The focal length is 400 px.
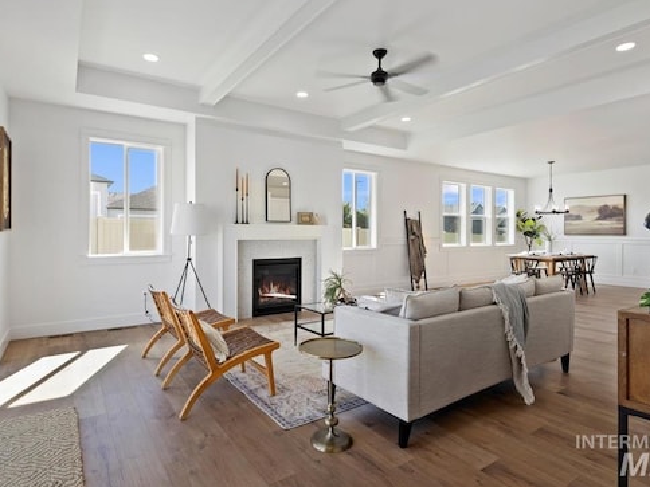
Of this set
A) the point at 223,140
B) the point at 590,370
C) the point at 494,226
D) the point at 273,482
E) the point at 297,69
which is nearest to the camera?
the point at 273,482

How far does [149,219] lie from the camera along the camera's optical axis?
5260 mm

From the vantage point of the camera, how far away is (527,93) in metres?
4.99

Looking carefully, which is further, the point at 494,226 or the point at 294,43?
the point at 494,226

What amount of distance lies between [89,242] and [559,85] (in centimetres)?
591

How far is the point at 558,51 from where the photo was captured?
3.52 meters

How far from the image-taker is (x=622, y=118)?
539 cm

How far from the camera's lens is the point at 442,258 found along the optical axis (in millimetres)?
8853

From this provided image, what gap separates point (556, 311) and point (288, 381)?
2.29 m

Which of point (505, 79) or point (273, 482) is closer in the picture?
point (273, 482)

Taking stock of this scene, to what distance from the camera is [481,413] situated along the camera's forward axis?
2810 mm

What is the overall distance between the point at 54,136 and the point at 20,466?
12.3ft

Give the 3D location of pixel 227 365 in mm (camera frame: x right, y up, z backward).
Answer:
(-681, -845, -2788)

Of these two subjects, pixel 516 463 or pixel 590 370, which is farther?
pixel 590 370

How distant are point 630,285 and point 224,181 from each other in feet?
29.2

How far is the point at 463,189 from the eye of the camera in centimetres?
929

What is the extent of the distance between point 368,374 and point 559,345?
1899mm

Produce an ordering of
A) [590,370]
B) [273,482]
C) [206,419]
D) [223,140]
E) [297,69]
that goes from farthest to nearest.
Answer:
[223,140]
[297,69]
[590,370]
[206,419]
[273,482]

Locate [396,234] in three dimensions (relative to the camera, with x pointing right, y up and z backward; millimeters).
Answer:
(1406, 197, -7943)

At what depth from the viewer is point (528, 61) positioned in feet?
12.3

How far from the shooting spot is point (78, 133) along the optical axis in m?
4.66

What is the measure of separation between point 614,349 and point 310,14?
440 centimetres

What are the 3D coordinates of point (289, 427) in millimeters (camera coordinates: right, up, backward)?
(-230, -1165, -2577)
